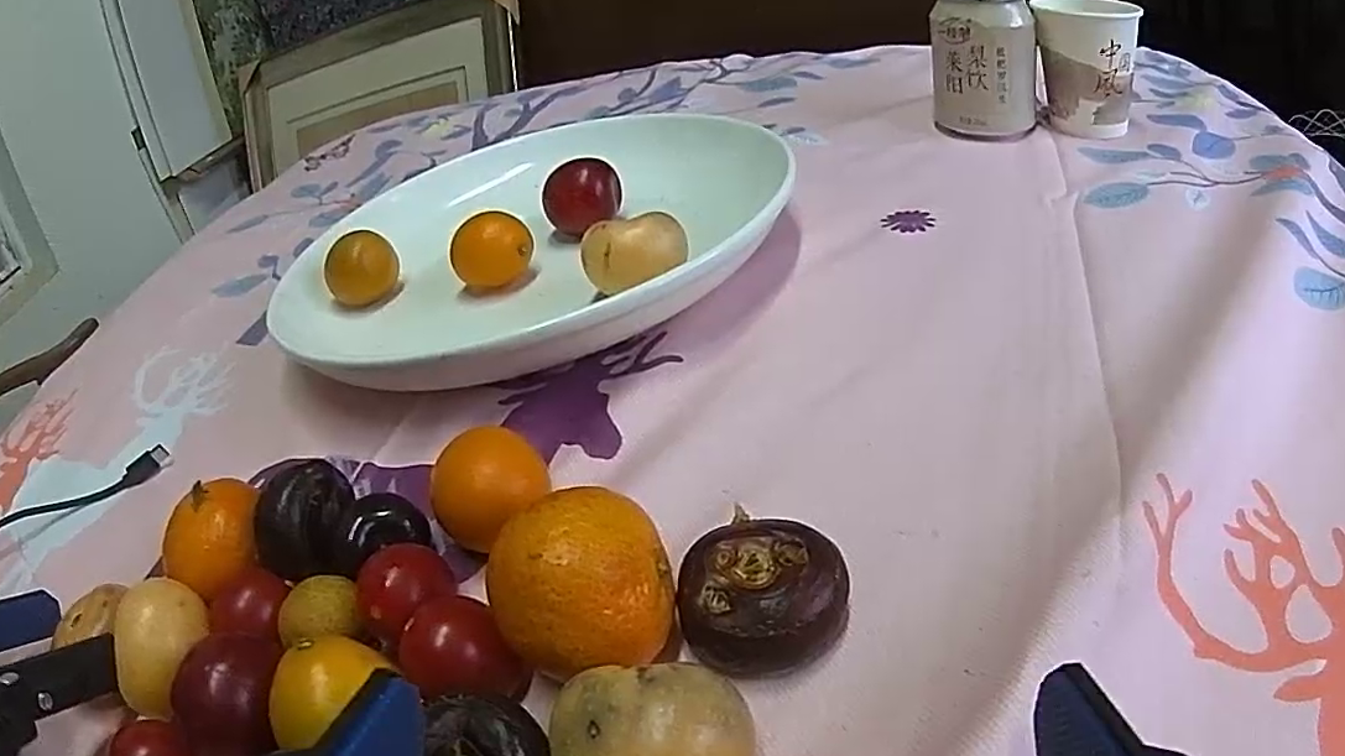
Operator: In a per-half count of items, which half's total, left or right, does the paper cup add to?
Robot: right
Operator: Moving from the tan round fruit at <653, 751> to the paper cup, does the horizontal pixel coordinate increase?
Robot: yes
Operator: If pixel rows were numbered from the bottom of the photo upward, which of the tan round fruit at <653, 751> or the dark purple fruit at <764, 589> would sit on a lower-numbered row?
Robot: the tan round fruit
